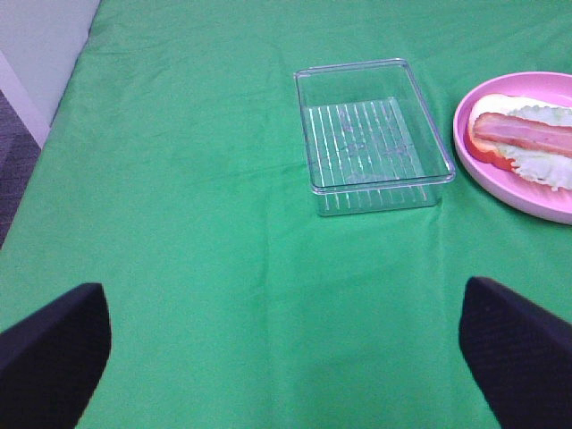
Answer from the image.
**Work out how far the point at x=373, y=113 is from the plate at x=537, y=201.**
20.6 centimeters.

**The point at x=373, y=113 or the plate at x=537, y=201, farther from camera?**
The point at x=373, y=113.

**Does the point at x=100, y=342 appear deeper in the image than the point at x=37, y=40? True or false?**
False.

**From where this photo was taken, how far away is the point at x=107, y=102?**
57.8 centimeters.

**I want to know how far the point at x=536, y=116 is from the camera.**
47.1 centimeters.

**What's the depth to the point at x=138, y=248?**
43.2 centimeters.

**What's the distance from my viewpoint to the point at x=44, y=226?**
45.7 centimeters.

